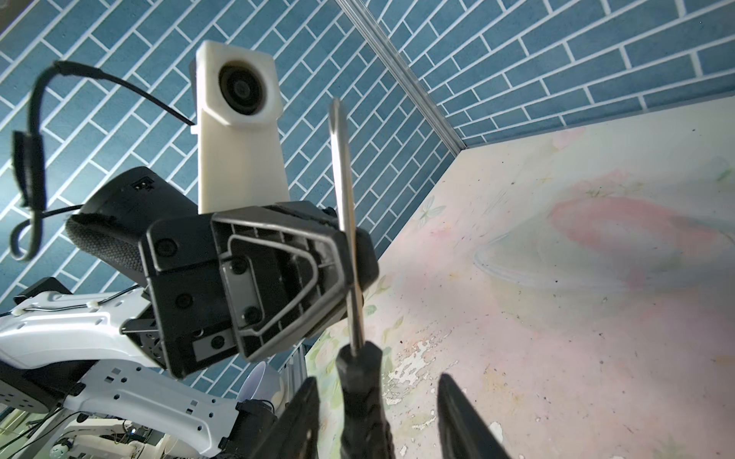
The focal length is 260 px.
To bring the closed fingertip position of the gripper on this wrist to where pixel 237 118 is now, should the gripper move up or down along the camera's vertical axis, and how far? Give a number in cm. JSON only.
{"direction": "up", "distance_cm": 10.9}

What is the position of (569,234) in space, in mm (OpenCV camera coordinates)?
(271, -6, 356)

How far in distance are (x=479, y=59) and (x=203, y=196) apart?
0.636 metres

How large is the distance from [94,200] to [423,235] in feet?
1.878

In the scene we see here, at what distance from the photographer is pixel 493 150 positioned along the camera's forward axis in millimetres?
650

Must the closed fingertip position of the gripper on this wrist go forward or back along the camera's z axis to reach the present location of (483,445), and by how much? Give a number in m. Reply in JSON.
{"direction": "back", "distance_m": 0.031}

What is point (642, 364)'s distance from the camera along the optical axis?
228 millimetres

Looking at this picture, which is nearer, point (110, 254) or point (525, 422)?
point (110, 254)

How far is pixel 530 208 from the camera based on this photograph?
1.446 ft

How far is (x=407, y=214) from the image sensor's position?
0.804 metres

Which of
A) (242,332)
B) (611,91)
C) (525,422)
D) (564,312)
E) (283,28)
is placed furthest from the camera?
(283,28)

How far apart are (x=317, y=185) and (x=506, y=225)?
473mm

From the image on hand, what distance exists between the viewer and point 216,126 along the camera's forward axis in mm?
140

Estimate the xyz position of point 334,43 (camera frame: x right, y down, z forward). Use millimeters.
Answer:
(-99, -466, 659)

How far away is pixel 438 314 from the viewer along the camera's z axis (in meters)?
0.446

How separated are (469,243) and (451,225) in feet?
0.298

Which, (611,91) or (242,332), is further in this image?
(611,91)

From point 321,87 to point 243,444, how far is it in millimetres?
716

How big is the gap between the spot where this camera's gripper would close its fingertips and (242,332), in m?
0.062

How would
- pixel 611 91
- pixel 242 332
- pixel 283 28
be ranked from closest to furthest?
pixel 242 332 → pixel 611 91 → pixel 283 28

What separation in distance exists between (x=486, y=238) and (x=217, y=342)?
0.454 metres

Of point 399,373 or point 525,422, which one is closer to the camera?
point 525,422

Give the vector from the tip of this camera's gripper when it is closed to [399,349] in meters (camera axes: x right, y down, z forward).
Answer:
(0.048, 0.137, 0.371)

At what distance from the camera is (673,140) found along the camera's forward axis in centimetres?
33.0

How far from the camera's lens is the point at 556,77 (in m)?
0.481

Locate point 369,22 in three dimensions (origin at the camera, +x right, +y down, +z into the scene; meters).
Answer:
(-0.009, -0.511, 0.653)

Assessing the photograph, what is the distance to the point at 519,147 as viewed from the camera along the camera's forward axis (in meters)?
0.576
